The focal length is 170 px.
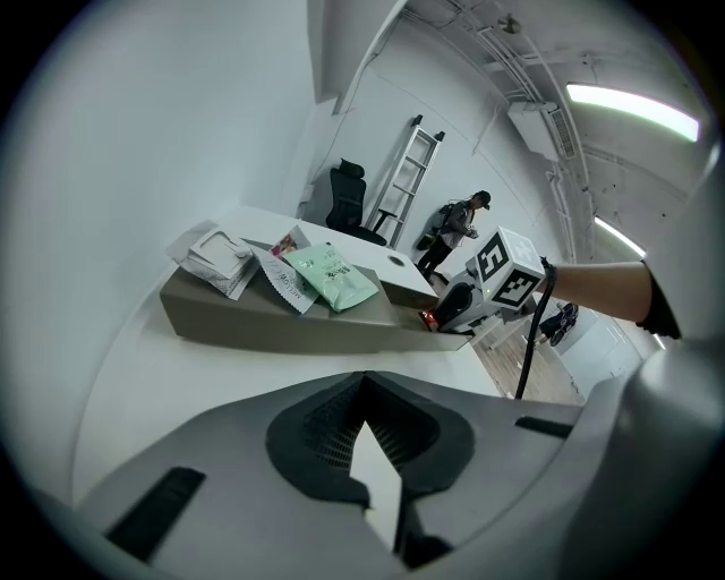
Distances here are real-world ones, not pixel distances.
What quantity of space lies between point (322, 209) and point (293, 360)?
213.8cm

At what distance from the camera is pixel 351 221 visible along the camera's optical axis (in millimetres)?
2010

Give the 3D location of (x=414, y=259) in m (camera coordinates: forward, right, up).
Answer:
(2.883, 0.870, 0.508)

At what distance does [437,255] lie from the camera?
2.584 m

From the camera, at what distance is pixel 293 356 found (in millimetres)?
185

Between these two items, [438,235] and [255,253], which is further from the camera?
[438,235]

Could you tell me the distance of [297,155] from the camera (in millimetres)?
1012

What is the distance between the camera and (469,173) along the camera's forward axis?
2040 millimetres

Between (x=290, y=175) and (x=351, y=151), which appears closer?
(x=290, y=175)

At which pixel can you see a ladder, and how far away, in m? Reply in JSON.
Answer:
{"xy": [406, 170], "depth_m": 1.901}

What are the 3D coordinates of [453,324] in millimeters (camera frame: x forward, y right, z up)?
(267, 152, -60)

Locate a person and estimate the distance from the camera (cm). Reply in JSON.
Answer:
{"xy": [457, 231], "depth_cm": 230.8}

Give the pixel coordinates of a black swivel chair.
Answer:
(346, 195)

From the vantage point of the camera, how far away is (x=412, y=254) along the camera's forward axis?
280.2 cm

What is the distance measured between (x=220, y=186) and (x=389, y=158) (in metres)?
2.135

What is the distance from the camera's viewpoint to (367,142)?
5.276ft

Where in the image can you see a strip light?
(629,108)

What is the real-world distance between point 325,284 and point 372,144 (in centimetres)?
222.5

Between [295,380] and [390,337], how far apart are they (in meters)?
0.123

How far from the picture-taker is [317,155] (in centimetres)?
158.2

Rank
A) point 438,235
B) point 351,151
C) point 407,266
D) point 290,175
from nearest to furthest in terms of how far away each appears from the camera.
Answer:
point 407,266 → point 290,175 → point 351,151 → point 438,235
